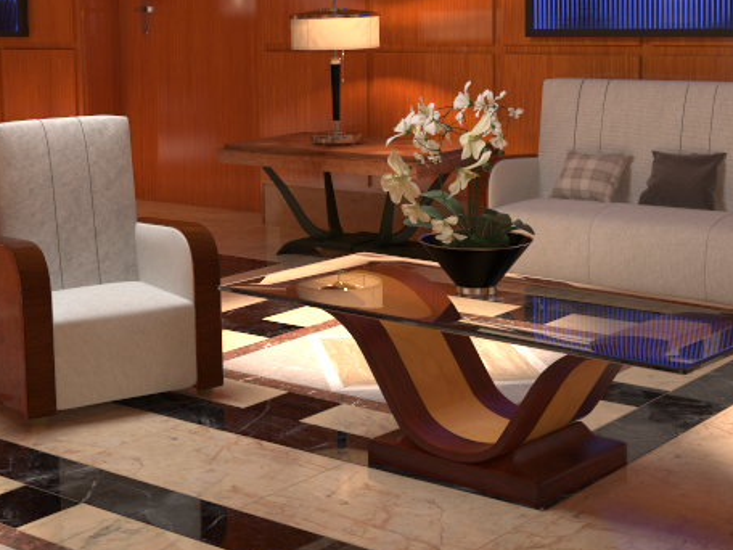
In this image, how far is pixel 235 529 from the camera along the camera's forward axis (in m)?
3.79

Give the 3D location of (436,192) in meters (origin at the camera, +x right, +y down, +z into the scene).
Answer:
(0.21, -0.26, 4.43)

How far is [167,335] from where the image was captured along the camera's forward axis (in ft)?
15.8

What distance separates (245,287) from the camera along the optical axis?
443cm

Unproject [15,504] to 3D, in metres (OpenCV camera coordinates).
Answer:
(-0.98, 0.64, 3.95)

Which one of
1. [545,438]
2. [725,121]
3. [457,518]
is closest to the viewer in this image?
[457,518]

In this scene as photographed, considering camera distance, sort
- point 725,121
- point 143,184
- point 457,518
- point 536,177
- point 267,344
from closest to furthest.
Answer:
point 457,518
point 267,344
point 725,121
point 536,177
point 143,184

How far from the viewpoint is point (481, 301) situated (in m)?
4.22

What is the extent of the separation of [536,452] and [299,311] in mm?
2310

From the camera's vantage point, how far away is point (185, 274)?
16.0ft

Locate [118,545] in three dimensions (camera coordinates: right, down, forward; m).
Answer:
(-0.64, 0.70, 3.67)

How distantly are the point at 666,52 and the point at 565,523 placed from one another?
356 cm

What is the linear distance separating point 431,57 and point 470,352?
3.34 metres

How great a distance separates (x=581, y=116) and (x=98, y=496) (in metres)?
3.60

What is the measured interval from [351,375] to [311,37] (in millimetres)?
2367

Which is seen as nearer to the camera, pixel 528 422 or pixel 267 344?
pixel 528 422

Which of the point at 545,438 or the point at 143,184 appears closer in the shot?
the point at 545,438

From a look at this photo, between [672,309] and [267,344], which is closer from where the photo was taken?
[672,309]

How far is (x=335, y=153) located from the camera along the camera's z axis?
23.1 ft

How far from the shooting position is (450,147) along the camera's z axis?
712cm

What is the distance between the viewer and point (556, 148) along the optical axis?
6.93 m

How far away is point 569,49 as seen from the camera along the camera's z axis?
716cm

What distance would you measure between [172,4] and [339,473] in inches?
220
